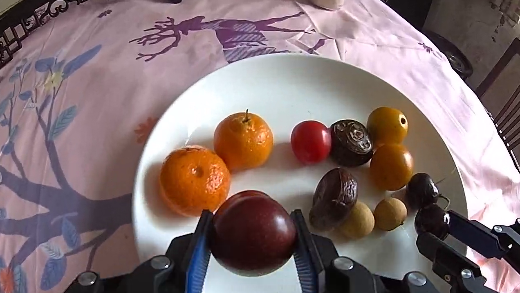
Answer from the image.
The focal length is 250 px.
How wide do my fingers need to spread to hold the dark red plum seen at (252,239)?
about 1.4 inches
So how far away from us is the white plate seen at (292,75) in this picture?
about 8.7 inches
Distance from the white plate seen at (292,75) to the dark red plum seen at (252,239)?
about 6.7 inches
